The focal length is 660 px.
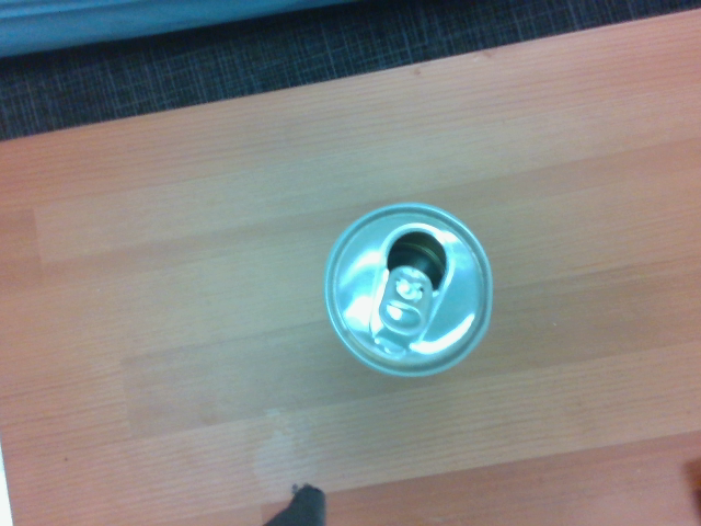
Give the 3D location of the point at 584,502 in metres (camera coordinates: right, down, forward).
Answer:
(0.115, 0.122, 0.332)

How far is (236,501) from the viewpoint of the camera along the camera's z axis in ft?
1.104

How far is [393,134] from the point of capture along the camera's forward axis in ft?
1.128

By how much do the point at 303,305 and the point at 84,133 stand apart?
145 millimetres

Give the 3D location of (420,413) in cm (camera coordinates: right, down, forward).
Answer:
(3.5, 8.0, 33.7)

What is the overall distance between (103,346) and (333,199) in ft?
0.459

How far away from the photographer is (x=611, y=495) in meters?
0.332

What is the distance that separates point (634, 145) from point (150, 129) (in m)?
0.249

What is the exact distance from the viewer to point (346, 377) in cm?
33.9

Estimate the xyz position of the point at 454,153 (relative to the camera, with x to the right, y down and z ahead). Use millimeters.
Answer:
(53, -53, 343)

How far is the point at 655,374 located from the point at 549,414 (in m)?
0.057

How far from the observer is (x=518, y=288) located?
0.340 metres

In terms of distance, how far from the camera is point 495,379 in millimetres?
338

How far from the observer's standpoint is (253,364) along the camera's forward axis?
0.341 m

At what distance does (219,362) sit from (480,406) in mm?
134

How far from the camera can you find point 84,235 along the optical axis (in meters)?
0.346

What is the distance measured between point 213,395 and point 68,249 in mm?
106

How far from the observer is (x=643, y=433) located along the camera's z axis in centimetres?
33.4
